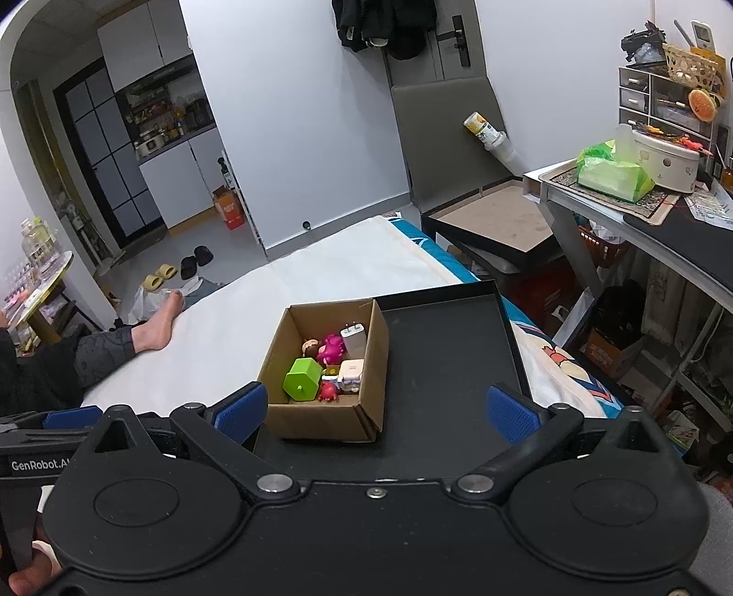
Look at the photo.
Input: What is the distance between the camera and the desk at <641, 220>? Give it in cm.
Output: 29.7 centimeters or so.
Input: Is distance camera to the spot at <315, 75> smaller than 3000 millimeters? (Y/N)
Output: Y
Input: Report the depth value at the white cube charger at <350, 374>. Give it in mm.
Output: Its depth is about 443 millimeters.
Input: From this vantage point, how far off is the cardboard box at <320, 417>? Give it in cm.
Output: The cardboard box at <320, 417> sits about 36.7 centimeters away.
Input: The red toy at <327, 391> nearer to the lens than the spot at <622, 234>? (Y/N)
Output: N
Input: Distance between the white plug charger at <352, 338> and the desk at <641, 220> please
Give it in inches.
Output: About 16.6 inches apart.
